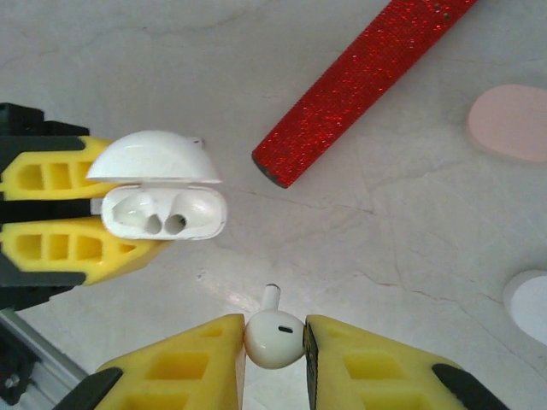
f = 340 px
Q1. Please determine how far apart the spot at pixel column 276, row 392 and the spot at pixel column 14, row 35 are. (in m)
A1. 0.481 m

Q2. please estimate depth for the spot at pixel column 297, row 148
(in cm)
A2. 23.3 cm

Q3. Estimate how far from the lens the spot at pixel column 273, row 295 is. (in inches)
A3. 4.2 in

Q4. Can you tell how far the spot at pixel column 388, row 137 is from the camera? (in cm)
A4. 24.4 cm

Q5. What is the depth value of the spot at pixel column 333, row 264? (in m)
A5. 0.260 m

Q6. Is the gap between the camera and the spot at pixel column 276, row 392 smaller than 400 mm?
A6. yes

